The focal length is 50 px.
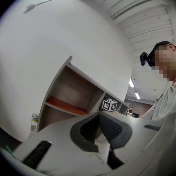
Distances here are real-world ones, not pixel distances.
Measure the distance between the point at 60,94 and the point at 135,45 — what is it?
196.0 centimetres

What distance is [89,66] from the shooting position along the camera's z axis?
435 mm

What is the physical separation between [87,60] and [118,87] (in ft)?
1.81

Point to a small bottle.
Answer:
(34,120)

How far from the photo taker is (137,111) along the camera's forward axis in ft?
12.09

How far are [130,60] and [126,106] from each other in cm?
95.3

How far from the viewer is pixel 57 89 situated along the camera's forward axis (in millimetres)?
342

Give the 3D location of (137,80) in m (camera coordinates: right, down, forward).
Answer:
(2.630, -0.373, 2.002)

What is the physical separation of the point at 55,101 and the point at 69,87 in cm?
14.5

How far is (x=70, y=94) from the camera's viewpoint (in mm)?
390

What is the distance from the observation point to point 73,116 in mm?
404

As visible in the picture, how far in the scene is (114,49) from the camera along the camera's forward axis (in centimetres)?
56.0

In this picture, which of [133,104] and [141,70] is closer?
[141,70]

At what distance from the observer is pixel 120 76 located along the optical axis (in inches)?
25.81

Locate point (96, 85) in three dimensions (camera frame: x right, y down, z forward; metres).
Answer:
(0.054, -0.012, 0.328)

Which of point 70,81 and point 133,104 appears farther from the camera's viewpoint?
point 133,104

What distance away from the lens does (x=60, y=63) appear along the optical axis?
33.7 centimetres

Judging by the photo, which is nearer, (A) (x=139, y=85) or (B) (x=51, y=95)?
(B) (x=51, y=95)
